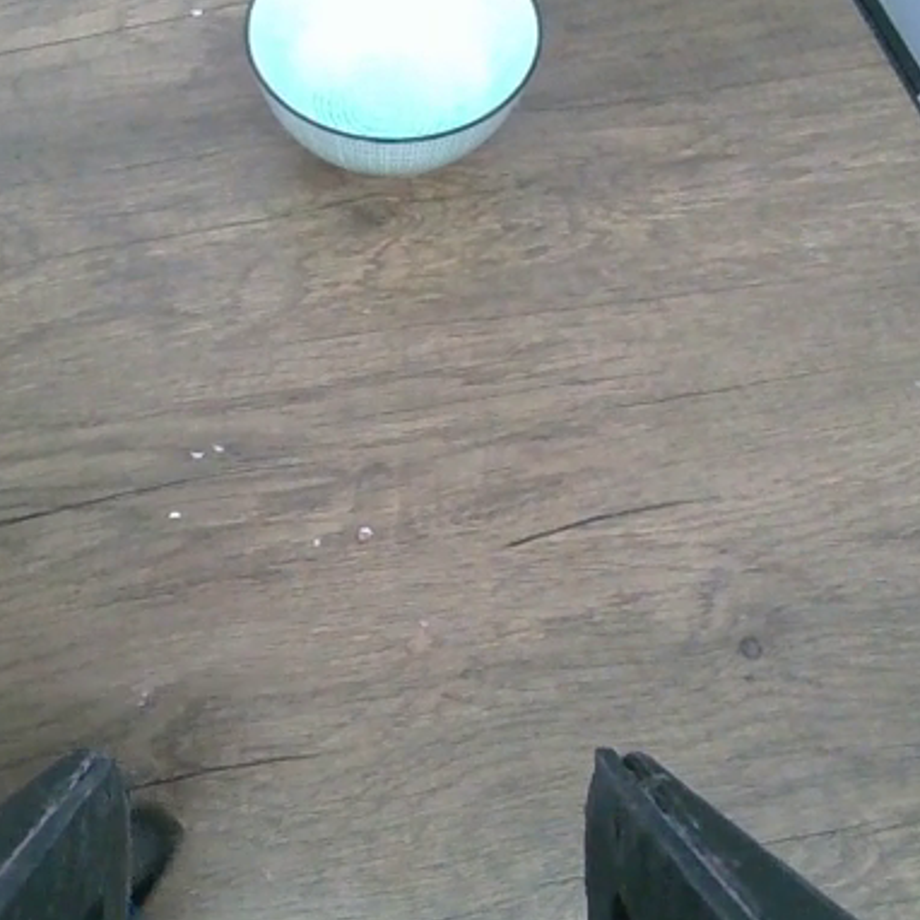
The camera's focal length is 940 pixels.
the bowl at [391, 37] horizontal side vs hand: Right.
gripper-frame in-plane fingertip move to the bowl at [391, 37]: Right: 1.4 centimetres / up: 7.0 centimetres.
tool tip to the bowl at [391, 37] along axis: 36.5 centimetres.
